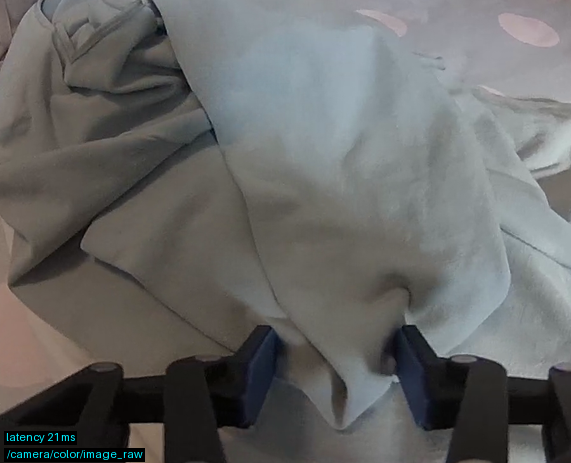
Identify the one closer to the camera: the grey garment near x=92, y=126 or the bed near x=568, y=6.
the grey garment
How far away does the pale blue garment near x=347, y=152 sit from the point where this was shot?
about 19.3 centimeters
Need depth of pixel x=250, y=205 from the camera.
about 18.4 centimeters
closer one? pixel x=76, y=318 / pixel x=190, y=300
pixel x=190, y=300
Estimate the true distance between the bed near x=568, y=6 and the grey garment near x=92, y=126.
about 58.2 centimeters
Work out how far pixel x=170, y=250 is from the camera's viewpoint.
about 17.3 centimeters
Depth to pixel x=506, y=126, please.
about 28.1 centimeters
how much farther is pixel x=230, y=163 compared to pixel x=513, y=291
about 2.8 centimeters
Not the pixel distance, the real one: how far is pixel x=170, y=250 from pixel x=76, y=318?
about 5.9 centimeters
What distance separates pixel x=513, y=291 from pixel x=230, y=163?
about 12.4 centimeters
